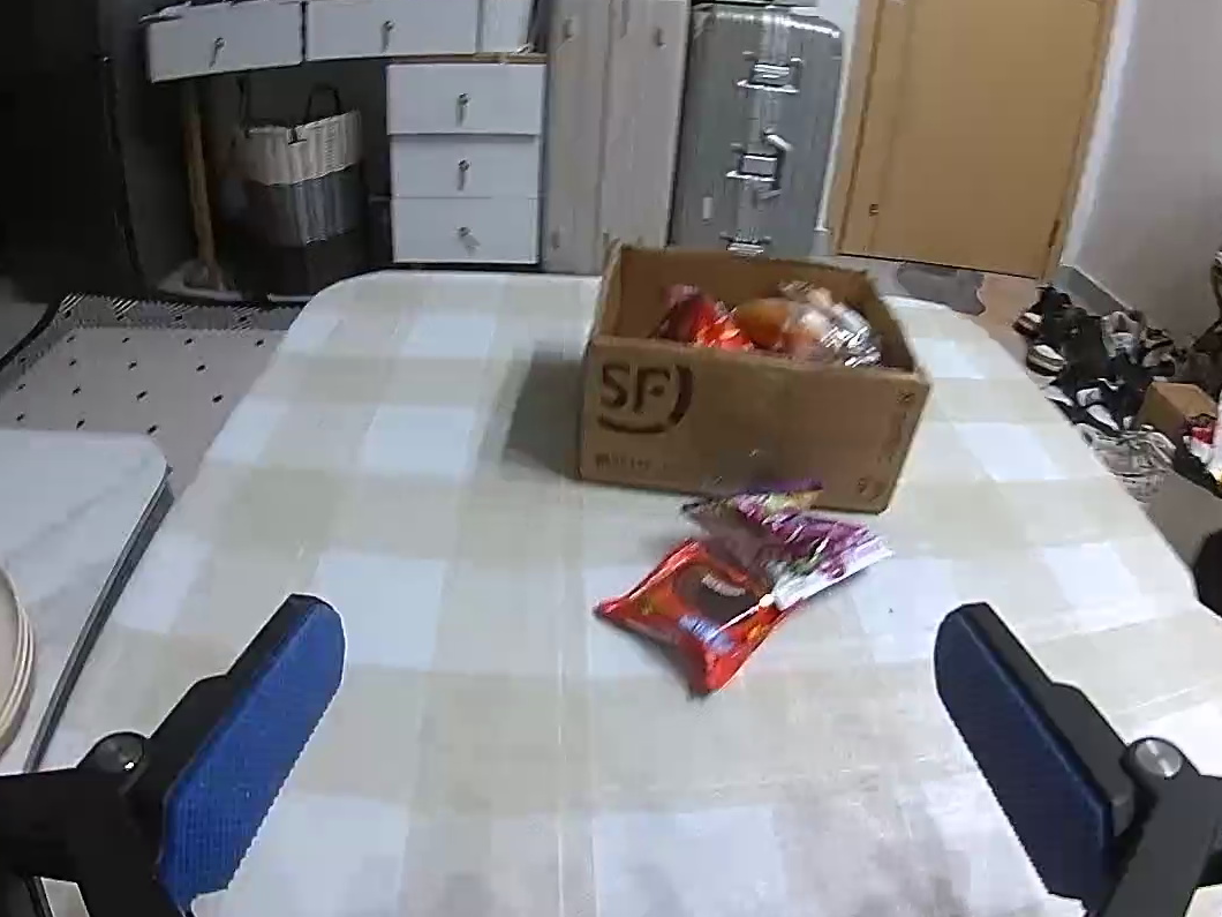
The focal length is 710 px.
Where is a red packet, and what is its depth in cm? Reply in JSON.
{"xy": [698, 615], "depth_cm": 42.6}
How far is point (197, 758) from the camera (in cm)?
6.4
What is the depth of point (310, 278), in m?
1.897
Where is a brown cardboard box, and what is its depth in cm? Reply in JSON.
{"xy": [751, 412], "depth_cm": 50.1}
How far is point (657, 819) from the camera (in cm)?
30.9
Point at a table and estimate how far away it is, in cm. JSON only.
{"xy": [541, 827], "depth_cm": 29.9}
